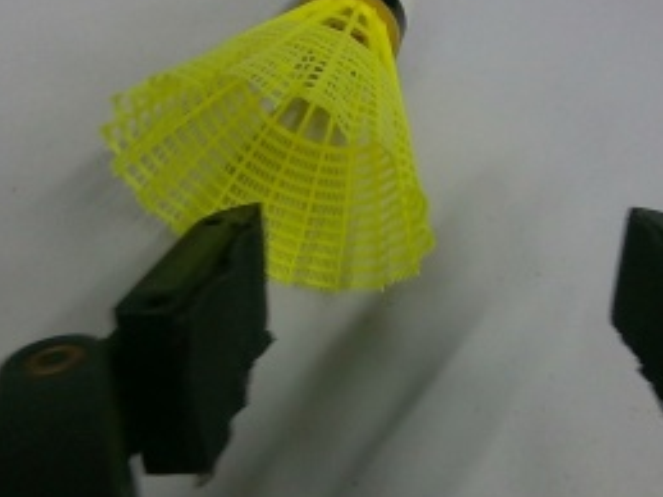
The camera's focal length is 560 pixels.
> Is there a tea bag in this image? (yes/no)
no
